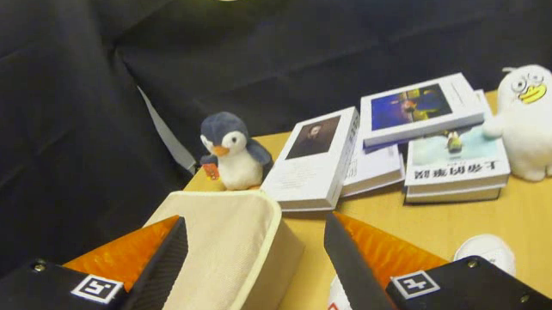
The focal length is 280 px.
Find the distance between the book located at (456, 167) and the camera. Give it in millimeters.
379
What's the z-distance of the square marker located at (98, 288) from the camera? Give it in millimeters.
70
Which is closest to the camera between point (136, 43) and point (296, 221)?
point (296, 221)
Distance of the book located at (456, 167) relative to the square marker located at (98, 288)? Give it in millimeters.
458
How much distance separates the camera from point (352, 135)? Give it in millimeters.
574
